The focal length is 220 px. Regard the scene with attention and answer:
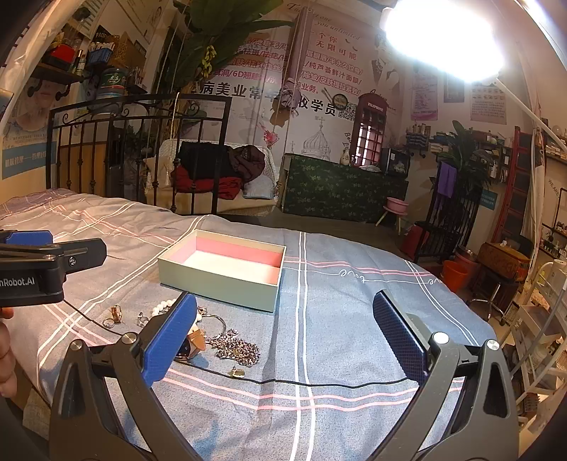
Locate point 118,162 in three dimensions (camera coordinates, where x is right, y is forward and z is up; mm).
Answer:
(-1381, 1394, 560)

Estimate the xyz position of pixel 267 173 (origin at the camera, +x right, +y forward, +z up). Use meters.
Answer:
(-0.148, 2.018, 0.527)

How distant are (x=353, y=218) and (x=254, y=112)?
1963mm

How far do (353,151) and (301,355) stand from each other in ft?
10.659

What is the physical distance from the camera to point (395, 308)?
0.082m

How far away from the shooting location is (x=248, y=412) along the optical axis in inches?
5.77

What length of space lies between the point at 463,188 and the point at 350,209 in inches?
61.86

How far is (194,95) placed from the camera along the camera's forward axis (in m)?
0.895

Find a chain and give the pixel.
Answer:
(235, 345)

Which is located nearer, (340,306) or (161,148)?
(340,306)

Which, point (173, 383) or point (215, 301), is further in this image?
point (215, 301)

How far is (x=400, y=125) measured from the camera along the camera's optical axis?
3.035m

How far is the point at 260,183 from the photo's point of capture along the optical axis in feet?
5.973

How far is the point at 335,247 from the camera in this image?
0.589m

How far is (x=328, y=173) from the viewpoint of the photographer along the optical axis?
2681 millimetres

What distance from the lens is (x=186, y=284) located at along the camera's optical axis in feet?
1.031

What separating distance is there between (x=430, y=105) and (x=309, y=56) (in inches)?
78.29

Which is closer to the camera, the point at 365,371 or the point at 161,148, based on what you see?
the point at 365,371
